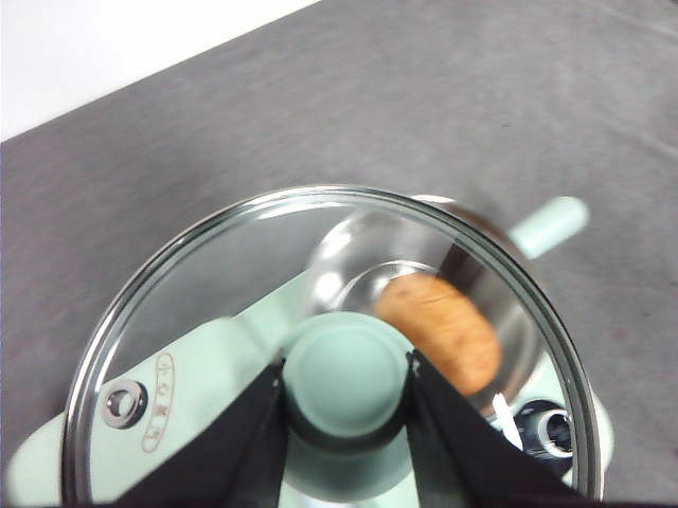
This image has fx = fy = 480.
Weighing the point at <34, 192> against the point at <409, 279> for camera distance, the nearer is the point at <409, 279>.
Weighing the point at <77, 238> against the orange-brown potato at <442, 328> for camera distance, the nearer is the orange-brown potato at <442, 328>.
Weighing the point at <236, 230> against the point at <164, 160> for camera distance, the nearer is the point at <236, 230>.
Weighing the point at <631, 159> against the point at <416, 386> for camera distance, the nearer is the point at <416, 386>.
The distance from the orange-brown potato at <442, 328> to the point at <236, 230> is 4.7 inches.
